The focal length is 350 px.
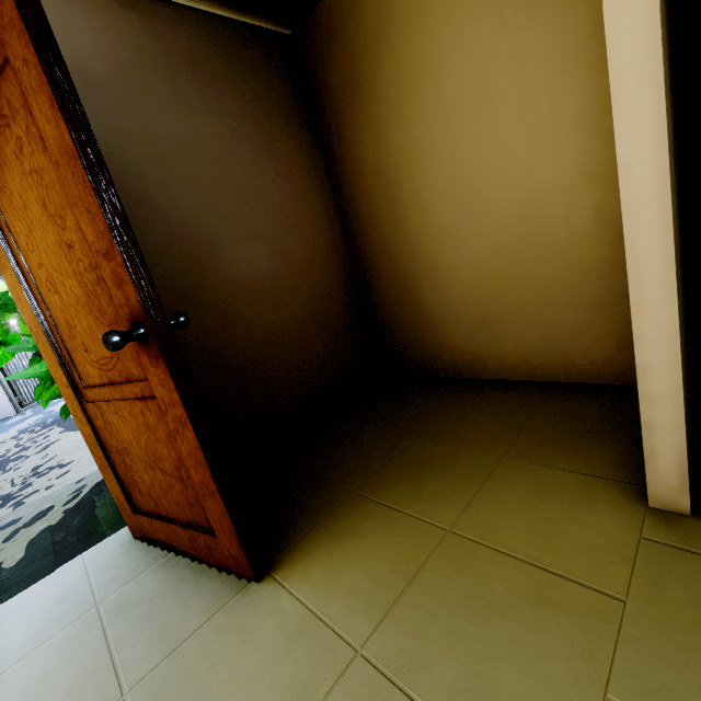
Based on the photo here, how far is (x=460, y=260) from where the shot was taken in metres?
2.33

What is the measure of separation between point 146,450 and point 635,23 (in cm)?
201

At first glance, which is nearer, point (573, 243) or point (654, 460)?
point (654, 460)

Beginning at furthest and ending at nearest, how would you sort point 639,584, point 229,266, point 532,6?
1. point 229,266
2. point 532,6
3. point 639,584

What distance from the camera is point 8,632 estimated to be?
142cm

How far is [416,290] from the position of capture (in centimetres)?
265

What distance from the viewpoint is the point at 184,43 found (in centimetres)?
211

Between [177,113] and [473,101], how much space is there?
171 centimetres

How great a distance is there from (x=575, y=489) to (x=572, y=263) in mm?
1203

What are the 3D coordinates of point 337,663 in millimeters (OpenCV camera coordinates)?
(-35, 864, 968)

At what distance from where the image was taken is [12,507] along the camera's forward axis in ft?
11.6

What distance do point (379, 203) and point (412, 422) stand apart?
1.61 meters

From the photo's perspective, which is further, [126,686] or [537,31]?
[537,31]

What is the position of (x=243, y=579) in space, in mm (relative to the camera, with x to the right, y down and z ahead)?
(-410, 880, 1345)

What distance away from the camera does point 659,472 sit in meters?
1.11

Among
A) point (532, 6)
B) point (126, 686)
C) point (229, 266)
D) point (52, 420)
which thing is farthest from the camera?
point (52, 420)

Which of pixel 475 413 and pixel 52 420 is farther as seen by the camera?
pixel 52 420

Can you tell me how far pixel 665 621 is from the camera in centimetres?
85

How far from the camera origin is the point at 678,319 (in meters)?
0.95

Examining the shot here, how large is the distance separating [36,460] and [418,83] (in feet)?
20.9

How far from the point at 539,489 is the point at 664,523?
37 cm

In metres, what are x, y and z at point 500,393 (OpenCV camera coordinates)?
(0.95, 0.28, 2.23)

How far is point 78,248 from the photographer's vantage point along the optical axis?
1196 millimetres
